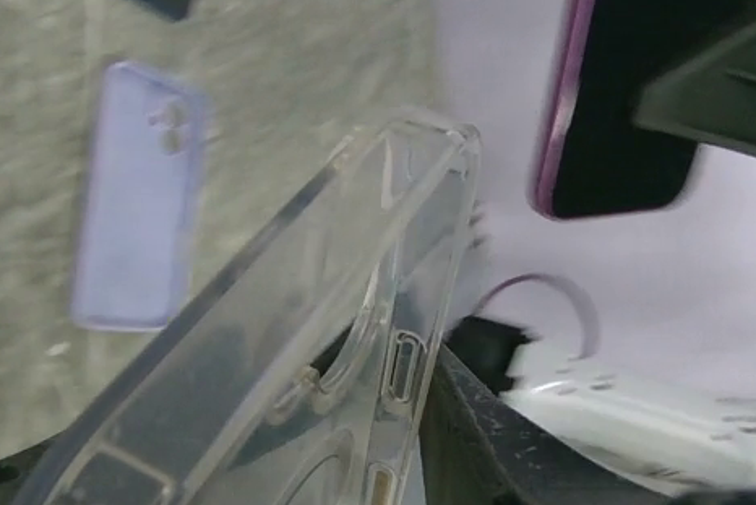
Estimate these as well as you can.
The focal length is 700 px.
Q1. What's the physical length of the purple phone near (x=135, y=249), in cm? Reply in plain English.
A1. close to 15.6 cm

Q2. Quick one: depth of the purple phone near (x=135, y=249), in cm? Reply in plain English.
A2. Estimated at 41.7 cm.

